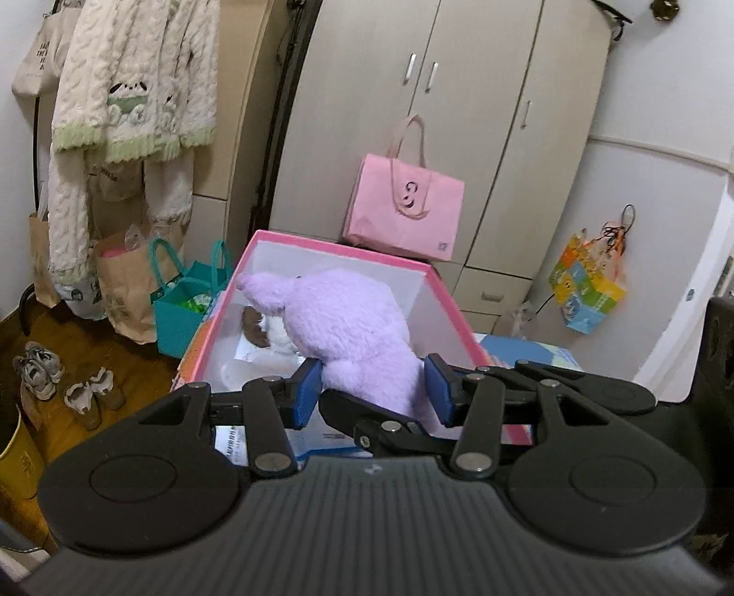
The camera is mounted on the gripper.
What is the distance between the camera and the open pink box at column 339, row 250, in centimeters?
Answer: 38.1 cm
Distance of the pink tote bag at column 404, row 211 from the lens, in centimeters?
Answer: 98.2 cm
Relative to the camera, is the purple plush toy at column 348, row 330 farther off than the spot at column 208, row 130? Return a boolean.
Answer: false
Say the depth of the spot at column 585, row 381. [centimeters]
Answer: 14.5 cm
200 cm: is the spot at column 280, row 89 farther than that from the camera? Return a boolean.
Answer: false
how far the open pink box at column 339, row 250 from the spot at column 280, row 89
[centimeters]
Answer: 104.2 cm
